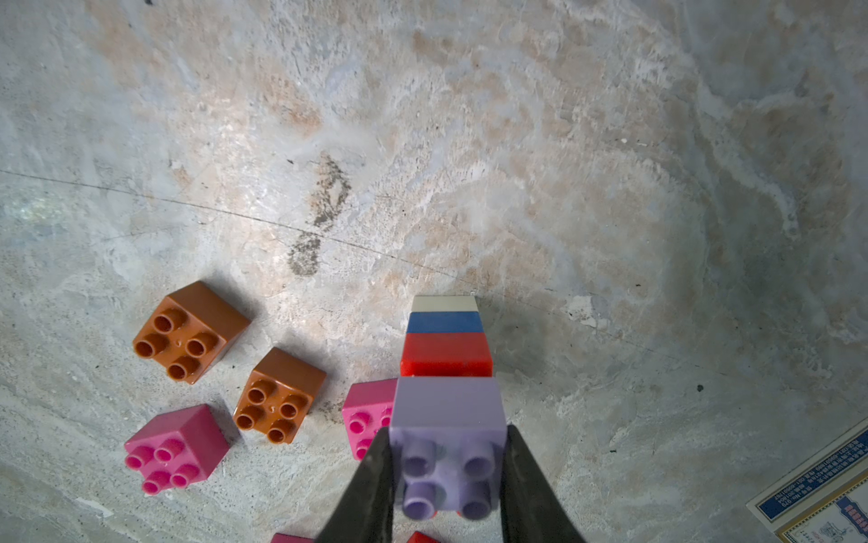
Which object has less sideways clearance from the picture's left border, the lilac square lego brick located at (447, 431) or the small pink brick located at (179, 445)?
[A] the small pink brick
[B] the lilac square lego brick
[A]
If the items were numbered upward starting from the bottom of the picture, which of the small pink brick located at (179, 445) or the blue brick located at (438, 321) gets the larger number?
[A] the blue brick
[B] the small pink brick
[A]
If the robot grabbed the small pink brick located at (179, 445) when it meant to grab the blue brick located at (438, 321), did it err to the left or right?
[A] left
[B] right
[A]
